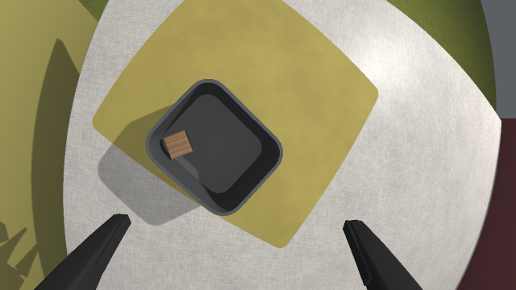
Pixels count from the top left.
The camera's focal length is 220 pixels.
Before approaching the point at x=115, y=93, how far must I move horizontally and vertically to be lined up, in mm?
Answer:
left 142 mm and up 30 mm
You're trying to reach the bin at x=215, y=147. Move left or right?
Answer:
left
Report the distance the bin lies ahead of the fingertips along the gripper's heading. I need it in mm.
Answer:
approx. 143 mm
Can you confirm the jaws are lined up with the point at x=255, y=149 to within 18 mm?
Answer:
no
